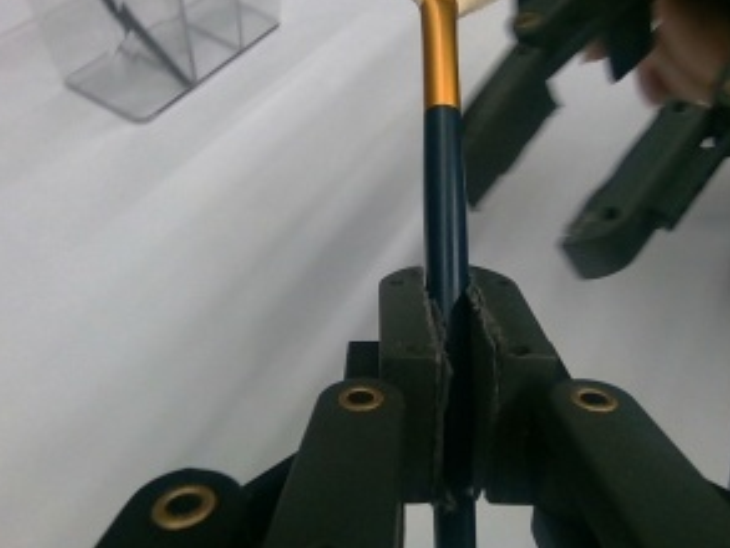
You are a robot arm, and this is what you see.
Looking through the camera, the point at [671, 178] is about 11.7cm away.
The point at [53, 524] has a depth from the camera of 18.9cm.
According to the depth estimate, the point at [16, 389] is 21.4cm from the camera.
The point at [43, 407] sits 21.1cm from the camera.
